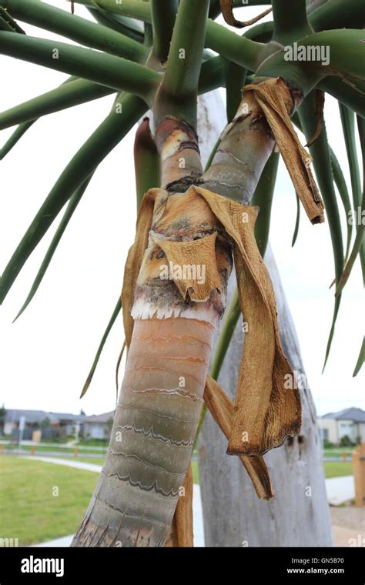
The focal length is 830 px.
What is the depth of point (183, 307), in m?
1.107
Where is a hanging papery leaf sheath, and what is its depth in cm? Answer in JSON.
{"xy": [251, 304], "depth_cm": 111.1}
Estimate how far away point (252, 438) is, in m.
1.092
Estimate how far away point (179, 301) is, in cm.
110.8
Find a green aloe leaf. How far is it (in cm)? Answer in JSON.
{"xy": [326, 194], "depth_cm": 133.3}
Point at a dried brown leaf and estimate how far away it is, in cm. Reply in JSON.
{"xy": [289, 142], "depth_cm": 114.4}
